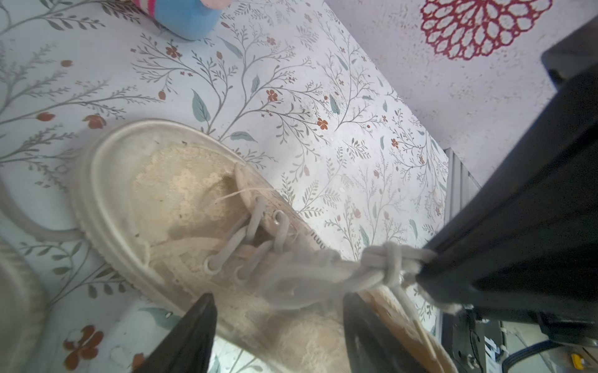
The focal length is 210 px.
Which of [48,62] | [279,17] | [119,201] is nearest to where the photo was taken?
[119,201]

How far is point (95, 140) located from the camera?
5.46 inches

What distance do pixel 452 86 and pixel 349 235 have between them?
16.50 inches

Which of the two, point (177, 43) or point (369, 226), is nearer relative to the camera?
point (177, 43)

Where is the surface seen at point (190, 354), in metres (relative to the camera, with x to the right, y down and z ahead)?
(-0.031, 0.053, 0.069)

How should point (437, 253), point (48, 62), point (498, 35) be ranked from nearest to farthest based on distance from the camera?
point (437, 253) → point (48, 62) → point (498, 35)

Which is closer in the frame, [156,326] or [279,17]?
[156,326]

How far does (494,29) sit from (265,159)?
467mm

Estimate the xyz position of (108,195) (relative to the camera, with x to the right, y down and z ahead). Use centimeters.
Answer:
(-9.0, 0.5, 10.7)

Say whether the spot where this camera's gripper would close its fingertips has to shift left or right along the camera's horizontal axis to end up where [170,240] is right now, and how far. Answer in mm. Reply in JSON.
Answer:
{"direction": "left", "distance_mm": 60}

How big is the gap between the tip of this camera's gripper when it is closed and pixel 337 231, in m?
0.133

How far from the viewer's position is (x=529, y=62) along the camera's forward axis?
36.0 centimetres

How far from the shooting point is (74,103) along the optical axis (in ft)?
0.462

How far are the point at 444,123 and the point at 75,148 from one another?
0.607m

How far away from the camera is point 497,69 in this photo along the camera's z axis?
15.06 inches

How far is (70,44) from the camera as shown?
15.2 cm

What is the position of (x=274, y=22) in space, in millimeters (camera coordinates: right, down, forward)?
(-14, -209, 289)

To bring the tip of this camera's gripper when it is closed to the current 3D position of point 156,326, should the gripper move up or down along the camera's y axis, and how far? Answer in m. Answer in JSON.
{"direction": "down", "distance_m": 0.026}

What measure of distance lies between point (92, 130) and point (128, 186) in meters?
0.063

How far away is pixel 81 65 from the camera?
0.495 ft

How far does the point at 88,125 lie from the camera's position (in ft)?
0.460

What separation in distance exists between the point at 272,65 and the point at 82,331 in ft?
0.884

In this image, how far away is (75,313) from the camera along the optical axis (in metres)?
0.108

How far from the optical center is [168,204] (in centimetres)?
12.0

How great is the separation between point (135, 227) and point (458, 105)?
1.915ft

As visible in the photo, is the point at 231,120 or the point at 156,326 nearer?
the point at 156,326

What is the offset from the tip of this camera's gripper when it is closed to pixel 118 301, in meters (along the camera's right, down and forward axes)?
(-0.093, 0.011, 0.022)
